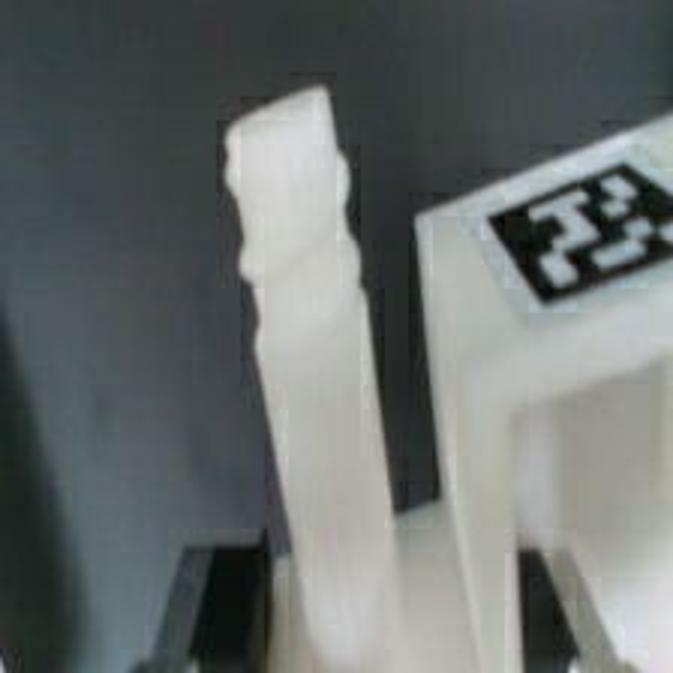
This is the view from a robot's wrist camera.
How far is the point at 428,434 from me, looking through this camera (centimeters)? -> Around 14.5 centimeters.
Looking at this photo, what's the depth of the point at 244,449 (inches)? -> Looks like 5.8 inches.
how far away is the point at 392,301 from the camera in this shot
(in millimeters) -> I'd say 142 millimeters.
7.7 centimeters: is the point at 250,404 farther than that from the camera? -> yes
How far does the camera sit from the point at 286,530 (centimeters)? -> 15.1 centimeters or so.
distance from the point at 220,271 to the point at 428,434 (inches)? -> Close to 2.7 inches.
